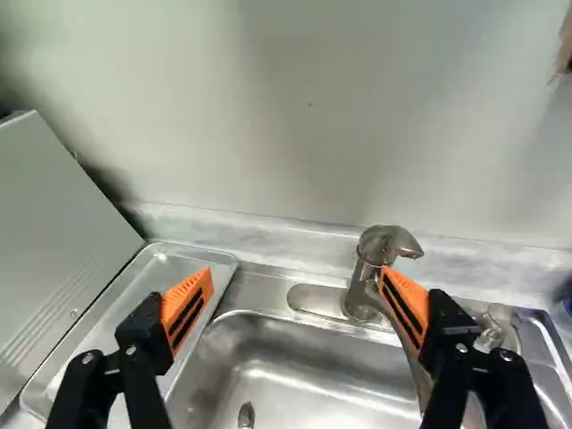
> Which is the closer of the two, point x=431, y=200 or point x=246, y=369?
point x=431, y=200
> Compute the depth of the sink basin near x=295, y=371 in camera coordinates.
roughly 0.476 m
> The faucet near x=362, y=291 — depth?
roughly 0.295 m
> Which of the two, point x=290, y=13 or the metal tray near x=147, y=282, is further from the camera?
the metal tray near x=147, y=282
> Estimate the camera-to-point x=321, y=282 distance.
roughly 0.417 m
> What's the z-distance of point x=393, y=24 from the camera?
roughly 0.197 m
